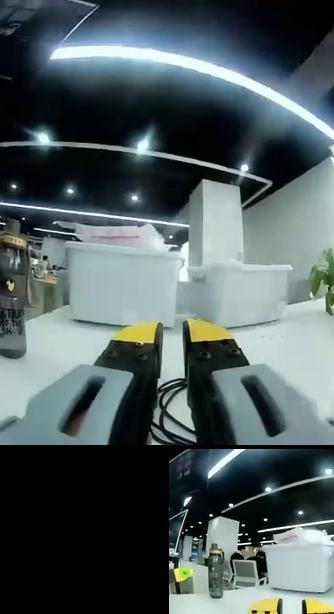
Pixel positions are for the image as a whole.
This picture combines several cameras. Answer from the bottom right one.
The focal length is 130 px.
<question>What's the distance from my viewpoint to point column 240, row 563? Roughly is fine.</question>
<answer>about 2.2 meters</answer>
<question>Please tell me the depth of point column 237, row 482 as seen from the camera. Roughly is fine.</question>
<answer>about 3.4 meters</answer>
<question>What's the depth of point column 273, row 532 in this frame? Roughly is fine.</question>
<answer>about 5.4 meters</answer>
